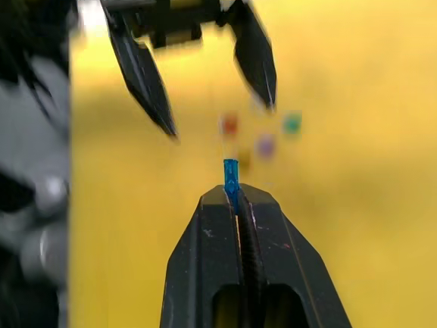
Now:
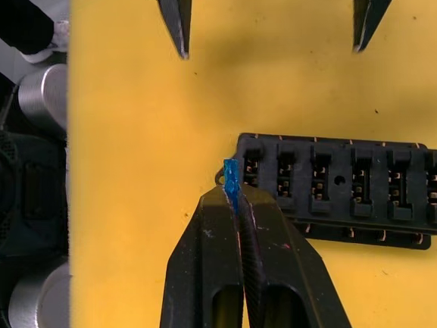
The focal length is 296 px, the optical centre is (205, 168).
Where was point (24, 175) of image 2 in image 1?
out of view
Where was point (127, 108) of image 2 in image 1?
[118, 273]
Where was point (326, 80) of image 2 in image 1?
hidden
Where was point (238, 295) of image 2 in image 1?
on the gripper
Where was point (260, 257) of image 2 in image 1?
on the gripper
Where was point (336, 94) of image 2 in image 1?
hidden
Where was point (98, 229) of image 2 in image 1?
out of view
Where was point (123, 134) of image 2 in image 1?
[115, 294]
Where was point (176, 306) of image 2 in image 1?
on the gripper
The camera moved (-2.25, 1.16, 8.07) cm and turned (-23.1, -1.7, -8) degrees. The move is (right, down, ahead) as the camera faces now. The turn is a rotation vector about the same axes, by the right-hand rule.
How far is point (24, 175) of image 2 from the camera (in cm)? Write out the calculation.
In image 1: out of view, so can't triangulate
Depth by eye ≈ 31.7 cm
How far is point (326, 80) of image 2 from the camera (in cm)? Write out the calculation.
In image 1: hidden, so can't triangulate
Depth by eye ≈ 16.8 cm
